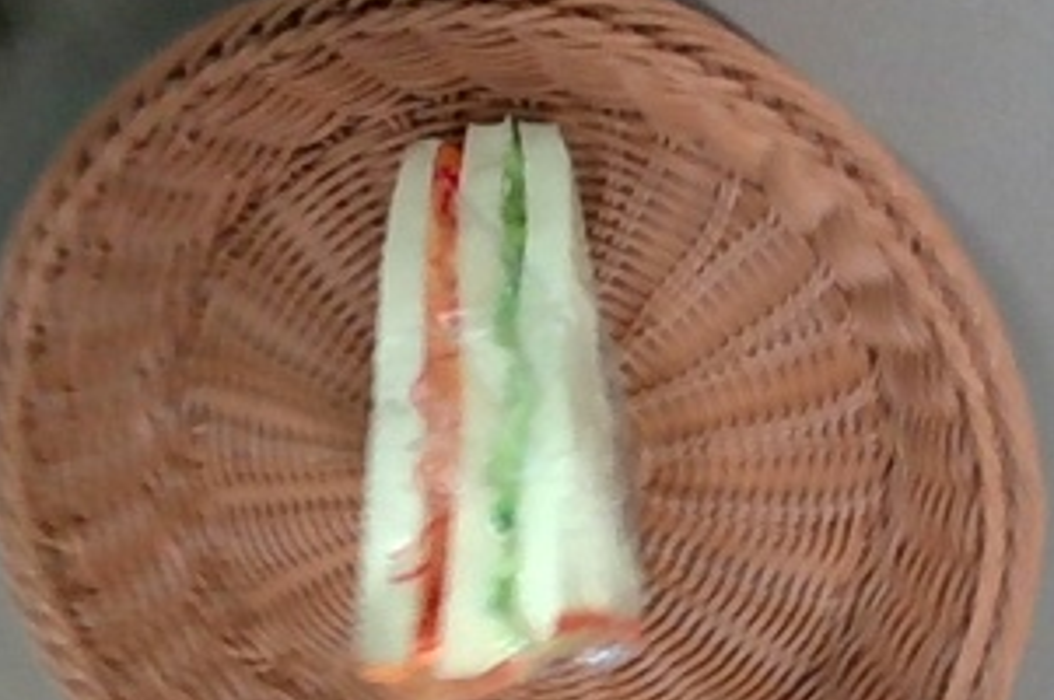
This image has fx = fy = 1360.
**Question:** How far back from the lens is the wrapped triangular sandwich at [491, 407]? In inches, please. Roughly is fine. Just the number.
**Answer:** 12

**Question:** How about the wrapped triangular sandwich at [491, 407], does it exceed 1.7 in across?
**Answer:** Yes.

